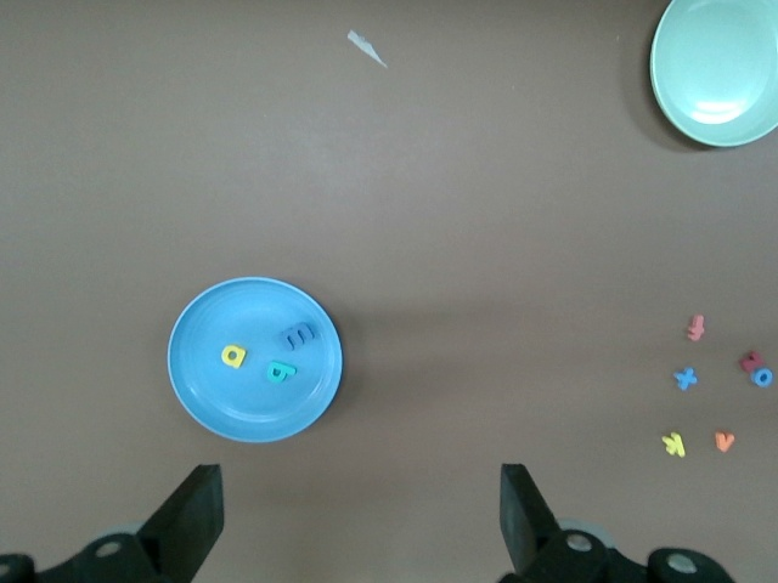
Does the width of the blue plate near (263, 394) exceed 5 inches? Yes
i need the depth for the blue plate near (263, 394)
A rough figure will do. Reply in plain English. Looking through the camera, the blue plate near (263, 394) is about 23 inches away.
